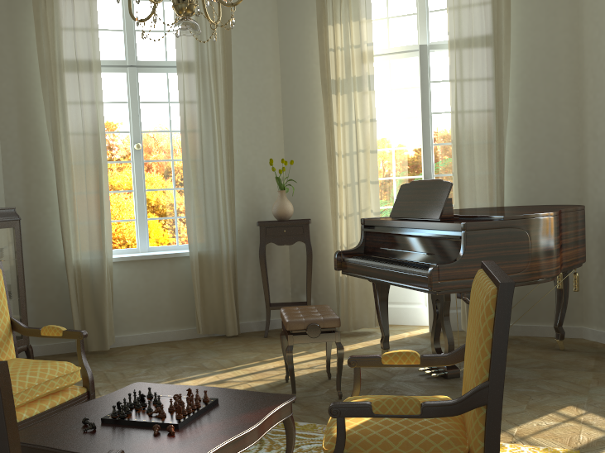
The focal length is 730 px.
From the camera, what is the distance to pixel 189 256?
23.5ft

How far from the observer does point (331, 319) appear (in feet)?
15.9

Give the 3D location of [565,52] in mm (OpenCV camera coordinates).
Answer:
(2242, -1483, 6341)

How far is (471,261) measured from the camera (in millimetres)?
4553

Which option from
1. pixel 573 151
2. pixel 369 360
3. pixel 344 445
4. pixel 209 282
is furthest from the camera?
pixel 209 282

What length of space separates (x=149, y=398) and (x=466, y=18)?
467 centimetres

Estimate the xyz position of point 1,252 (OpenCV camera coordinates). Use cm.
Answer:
(-241, 21, 581)

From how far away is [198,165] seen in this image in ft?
23.0

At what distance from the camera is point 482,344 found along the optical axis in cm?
239

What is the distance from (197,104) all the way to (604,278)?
13.0 feet

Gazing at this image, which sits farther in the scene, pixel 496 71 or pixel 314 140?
pixel 314 140

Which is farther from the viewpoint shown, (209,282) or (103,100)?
(209,282)

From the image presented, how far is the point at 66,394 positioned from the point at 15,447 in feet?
7.85

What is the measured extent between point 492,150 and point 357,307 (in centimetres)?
195

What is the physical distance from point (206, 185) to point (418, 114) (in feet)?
7.14

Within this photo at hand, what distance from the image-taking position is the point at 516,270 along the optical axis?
4678 millimetres

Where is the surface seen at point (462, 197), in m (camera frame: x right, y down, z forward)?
(1.41, -0.25, 6.51)

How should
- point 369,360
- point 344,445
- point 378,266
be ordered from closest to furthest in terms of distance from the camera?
point 344,445 → point 369,360 → point 378,266

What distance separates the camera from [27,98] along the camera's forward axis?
660cm

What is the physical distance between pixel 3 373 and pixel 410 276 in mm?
3564

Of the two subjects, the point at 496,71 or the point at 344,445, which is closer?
the point at 344,445

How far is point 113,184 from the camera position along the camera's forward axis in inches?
284

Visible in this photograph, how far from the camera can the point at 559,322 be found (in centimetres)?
599
